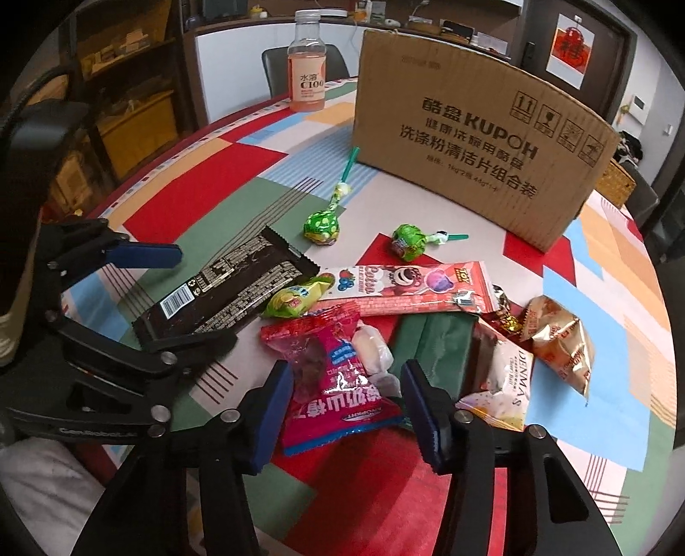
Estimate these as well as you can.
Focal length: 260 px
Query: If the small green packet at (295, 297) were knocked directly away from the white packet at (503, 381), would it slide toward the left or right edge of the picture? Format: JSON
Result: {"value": "left"}
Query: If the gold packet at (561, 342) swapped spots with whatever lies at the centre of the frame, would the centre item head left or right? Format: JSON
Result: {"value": "right"}
